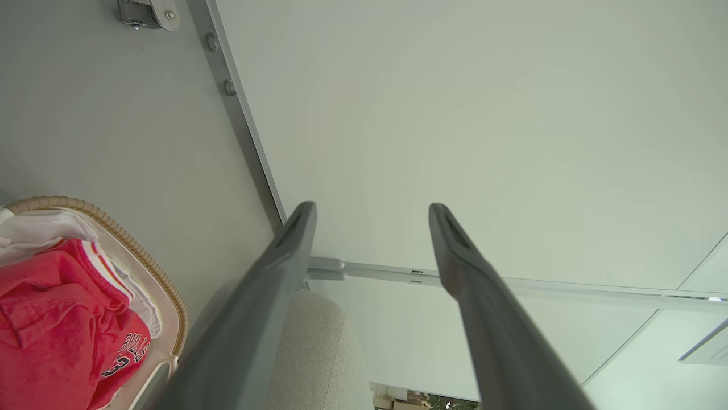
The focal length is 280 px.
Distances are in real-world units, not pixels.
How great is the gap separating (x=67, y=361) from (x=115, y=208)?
265 mm

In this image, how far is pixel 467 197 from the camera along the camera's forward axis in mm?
675

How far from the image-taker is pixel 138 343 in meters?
0.362

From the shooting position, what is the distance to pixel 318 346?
57.9cm

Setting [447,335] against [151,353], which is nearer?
[151,353]

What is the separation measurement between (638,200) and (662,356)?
0.727m

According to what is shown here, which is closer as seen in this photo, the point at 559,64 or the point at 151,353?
the point at 151,353

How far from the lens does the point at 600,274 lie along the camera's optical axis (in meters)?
0.721

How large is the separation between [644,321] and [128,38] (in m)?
1.438

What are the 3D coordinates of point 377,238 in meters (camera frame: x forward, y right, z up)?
(0.816, 0.040, -0.130)

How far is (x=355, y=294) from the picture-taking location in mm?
1001

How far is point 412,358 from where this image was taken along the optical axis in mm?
1186

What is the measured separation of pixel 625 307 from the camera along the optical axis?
763 millimetres

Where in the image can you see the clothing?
(52, 329)

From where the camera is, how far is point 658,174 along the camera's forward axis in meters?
0.527

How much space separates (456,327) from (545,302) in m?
0.314

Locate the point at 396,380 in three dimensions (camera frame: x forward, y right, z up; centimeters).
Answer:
(134.6, 15.9, -92.7)

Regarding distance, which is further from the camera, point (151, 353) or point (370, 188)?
point (370, 188)
